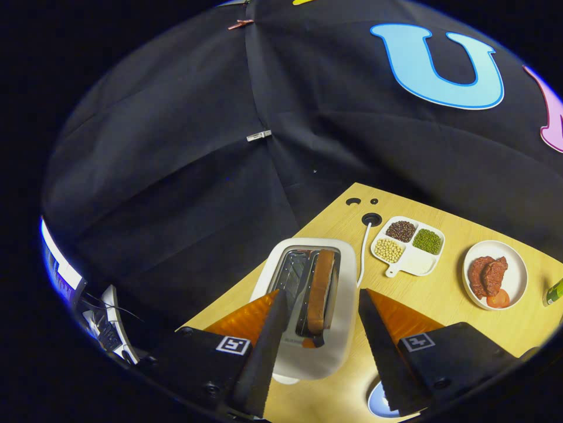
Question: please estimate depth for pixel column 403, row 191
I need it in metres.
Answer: 0.531 metres

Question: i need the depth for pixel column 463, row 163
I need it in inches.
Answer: 12.3 inches

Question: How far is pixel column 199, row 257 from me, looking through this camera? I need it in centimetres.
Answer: 79.5 centimetres

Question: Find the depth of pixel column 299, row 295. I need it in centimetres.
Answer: 20.7 centimetres

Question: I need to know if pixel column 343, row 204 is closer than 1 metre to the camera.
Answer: yes

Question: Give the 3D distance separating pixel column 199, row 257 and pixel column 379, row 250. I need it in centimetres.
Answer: 73.9 centimetres

